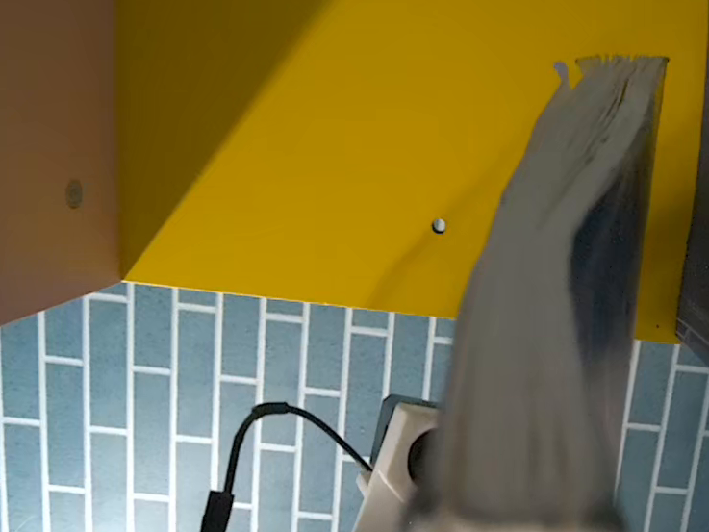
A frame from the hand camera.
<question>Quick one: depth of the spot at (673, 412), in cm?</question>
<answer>That's 58.3 cm.</answer>
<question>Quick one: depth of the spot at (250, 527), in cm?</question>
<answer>That's 67.9 cm.</answer>
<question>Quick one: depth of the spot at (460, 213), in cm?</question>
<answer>That's 26.6 cm.</answer>
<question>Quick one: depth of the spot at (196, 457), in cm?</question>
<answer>That's 68.1 cm.</answer>
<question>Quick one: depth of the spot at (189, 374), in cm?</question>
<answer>That's 67.1 cm.</answer>
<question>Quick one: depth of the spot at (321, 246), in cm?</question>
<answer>That's 28.0 cm.</answer>
